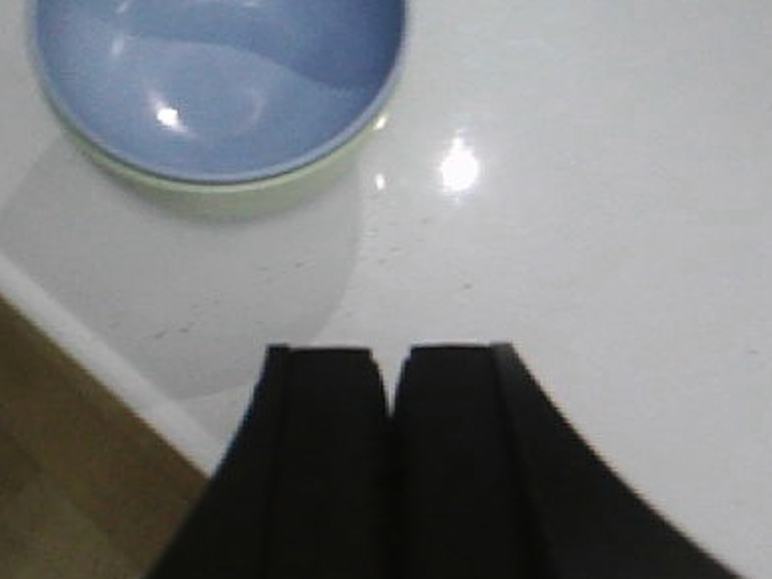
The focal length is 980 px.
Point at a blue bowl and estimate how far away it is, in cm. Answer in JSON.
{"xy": [216, 18], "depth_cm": 40.7}
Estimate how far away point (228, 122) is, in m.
0.401
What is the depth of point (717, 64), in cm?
44.9
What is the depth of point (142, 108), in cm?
39.2
